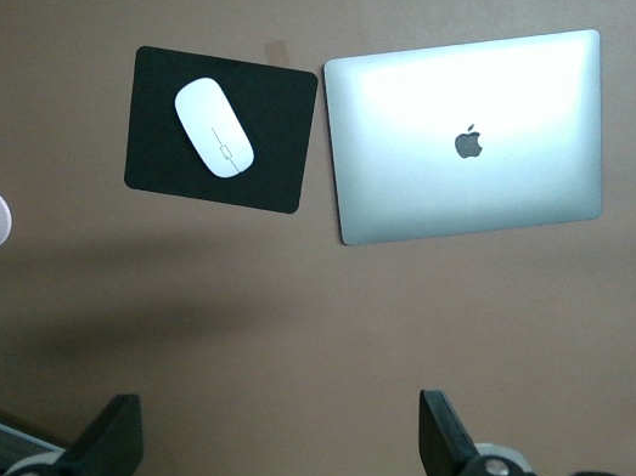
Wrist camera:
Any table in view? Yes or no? yes
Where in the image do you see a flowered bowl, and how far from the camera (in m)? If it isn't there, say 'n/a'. n/a
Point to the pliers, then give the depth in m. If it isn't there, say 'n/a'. n/a
